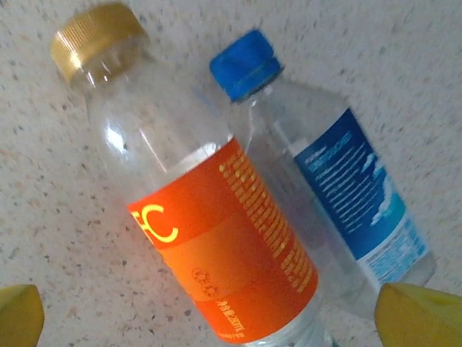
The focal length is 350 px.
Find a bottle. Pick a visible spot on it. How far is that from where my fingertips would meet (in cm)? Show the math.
Where the fingertips would meet: at (208, 301), depth ≈ 9.3 cm
Bottle: at (196, 196), depth ≈ 13.4 cm
Ahead = object depth − fingertip depth = 13.4 − 9.3 = 4.1 cm
Right of the fingertips ≈ -0.4 cm
Down from the fingertips ≈ -2.5 cm
Distance = √(ahead² + right² + down²) = √(4.1² + (-0.4)² + (-2.5)²) = 4.8 cm
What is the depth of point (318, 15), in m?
0.22
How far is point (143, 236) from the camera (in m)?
0.19
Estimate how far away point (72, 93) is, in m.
0.17
